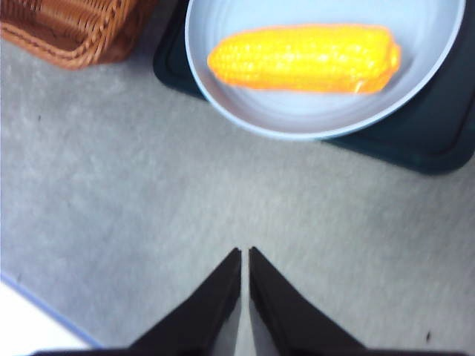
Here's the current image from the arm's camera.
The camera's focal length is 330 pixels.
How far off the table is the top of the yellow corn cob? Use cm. ~5.3 centimeters
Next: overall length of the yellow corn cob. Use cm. ~13.4 centimeters
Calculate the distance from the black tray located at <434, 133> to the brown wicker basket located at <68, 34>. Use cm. ~34.6 centimeters
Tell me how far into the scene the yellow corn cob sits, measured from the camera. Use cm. ~21.6 centimeters
